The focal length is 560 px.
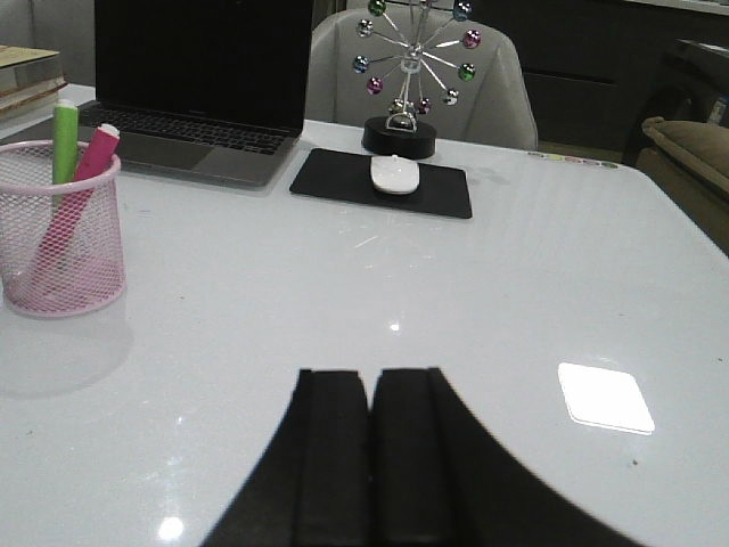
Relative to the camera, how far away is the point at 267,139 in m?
0.748

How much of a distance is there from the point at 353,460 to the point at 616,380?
1.216 ft

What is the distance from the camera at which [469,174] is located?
752 millimetres

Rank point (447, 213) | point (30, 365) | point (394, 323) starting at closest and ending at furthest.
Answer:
point (30, 365) → point (394, 323) → point (447, 213)

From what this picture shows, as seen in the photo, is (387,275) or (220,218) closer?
(387,275)

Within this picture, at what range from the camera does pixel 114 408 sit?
32.8 centimetres

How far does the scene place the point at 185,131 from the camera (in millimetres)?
735

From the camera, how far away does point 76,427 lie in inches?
12.29

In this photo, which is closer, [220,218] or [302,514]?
[302,514]

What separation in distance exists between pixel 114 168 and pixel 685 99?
195.6 cm

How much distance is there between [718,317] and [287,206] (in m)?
0.419

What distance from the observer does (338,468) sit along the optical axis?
86 mm

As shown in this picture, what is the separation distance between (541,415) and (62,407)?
0.291 metres

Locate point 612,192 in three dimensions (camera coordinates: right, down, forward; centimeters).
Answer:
(33.8, -9.2, 75.9)

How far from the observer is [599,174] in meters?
0.817

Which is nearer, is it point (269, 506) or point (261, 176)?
point (269, 506)

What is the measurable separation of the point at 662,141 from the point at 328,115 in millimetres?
999

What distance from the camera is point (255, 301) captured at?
0.437 m

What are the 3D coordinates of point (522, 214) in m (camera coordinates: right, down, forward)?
(0.187, -0.053, 0.651)

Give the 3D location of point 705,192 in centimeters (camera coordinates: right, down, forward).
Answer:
(80.1, -15.9, 131.5)

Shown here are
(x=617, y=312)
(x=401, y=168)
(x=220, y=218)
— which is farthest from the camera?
(x=401, y=168)

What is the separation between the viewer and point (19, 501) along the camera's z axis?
27.0 centimetres

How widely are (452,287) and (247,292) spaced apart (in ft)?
0.579
